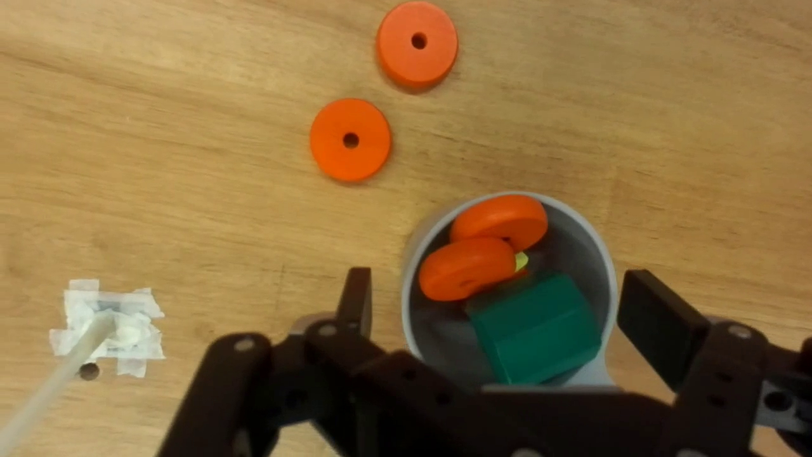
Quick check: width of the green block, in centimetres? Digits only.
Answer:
4.4
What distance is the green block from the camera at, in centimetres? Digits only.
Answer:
17.9
